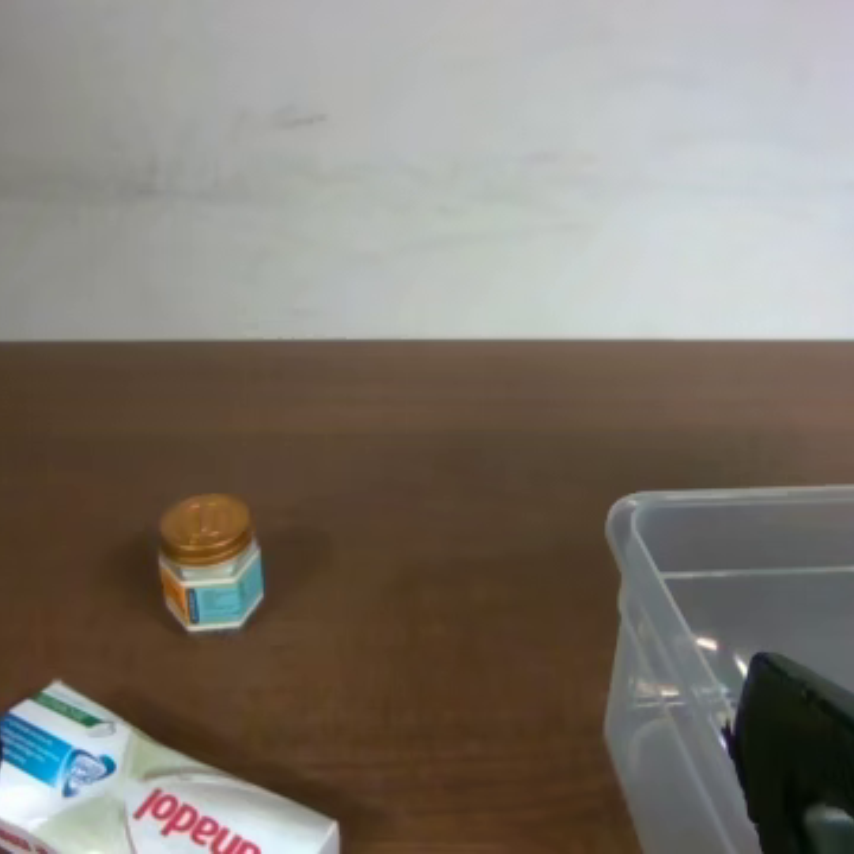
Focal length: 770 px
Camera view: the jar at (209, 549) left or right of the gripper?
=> left
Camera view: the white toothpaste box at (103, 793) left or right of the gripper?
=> left
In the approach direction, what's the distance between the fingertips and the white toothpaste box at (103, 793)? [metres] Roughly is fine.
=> 0.09m
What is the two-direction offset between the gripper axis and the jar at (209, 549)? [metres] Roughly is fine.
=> left: 0.07m and down: 0.12m
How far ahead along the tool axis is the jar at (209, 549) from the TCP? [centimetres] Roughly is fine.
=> 20cm
